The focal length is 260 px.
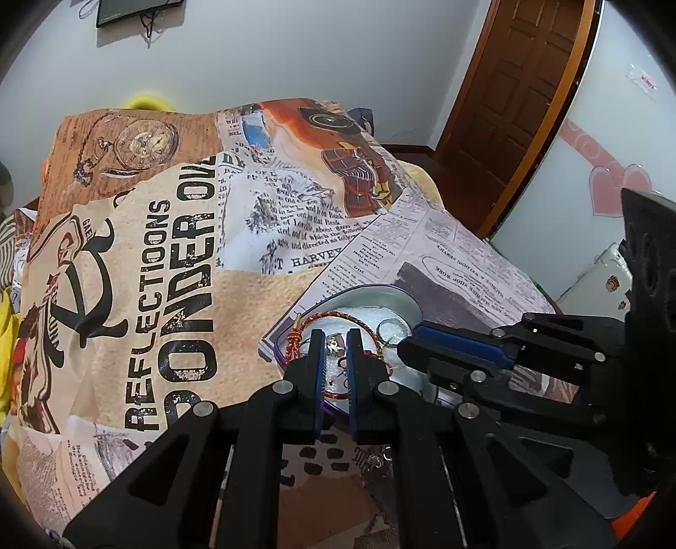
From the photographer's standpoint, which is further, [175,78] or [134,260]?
[175,78]

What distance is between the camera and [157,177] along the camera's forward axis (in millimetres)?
221

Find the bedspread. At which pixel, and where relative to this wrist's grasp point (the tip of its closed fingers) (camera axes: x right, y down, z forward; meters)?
[182,262], offset (-0.130, -0.043, 0.057)

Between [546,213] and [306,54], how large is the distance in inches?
54.08

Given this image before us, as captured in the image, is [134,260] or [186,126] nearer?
[134,260]

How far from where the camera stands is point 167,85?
74.0 cm

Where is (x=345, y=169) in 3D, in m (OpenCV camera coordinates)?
(0.011, -0.163, 0.391)

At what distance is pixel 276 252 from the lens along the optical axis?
0.216 m

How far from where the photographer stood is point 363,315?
176 millimetres

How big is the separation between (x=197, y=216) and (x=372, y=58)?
1.549 meters

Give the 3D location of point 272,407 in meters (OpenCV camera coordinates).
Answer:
(-0.020, 0.040, 0.068)

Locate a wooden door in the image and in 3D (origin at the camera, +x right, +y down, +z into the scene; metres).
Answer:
(516, 97), at (1.190, -1.174, 1.139)

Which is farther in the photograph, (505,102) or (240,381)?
(505,102)

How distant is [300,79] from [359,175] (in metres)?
1.150

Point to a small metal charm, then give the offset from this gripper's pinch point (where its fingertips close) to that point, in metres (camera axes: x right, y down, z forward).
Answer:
(335,342), offset (-0.002, 0.008, 0.024)

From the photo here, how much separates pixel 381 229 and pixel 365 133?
15.50 inches

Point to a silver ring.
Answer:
[391,330]

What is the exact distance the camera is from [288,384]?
0.079 meters

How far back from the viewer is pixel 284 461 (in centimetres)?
11.8

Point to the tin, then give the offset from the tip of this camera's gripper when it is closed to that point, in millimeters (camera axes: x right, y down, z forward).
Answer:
(399, 304), offset (43, -12, 50)

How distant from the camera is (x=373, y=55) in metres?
1.122

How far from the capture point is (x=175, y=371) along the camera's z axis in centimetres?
13.0
